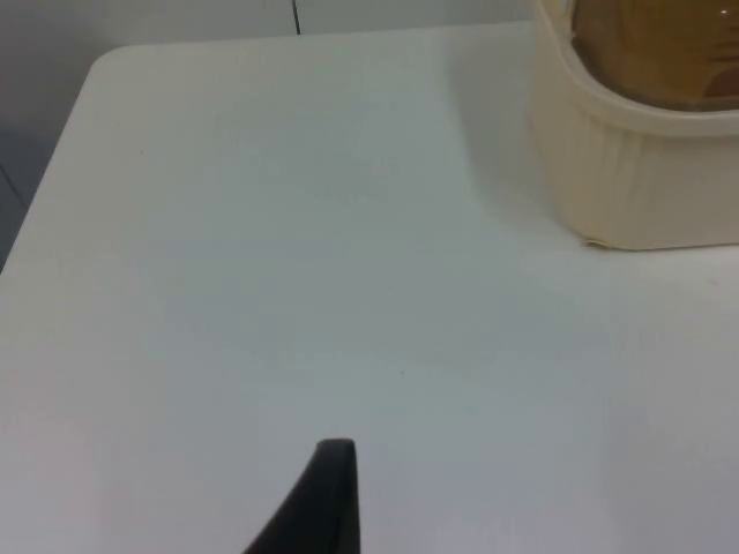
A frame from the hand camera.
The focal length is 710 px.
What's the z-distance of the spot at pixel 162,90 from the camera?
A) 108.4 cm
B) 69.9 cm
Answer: B) 69.9 cm
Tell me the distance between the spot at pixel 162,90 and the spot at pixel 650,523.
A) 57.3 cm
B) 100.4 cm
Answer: A) 57.3 cm
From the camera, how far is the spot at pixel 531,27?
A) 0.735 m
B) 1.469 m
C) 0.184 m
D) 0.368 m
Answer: A) 0.735 m
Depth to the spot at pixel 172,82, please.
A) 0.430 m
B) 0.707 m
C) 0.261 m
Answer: B) 0.707 m
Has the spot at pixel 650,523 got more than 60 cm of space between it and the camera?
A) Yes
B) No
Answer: B) No
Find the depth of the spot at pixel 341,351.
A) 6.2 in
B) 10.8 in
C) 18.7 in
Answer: C) 18.7 in
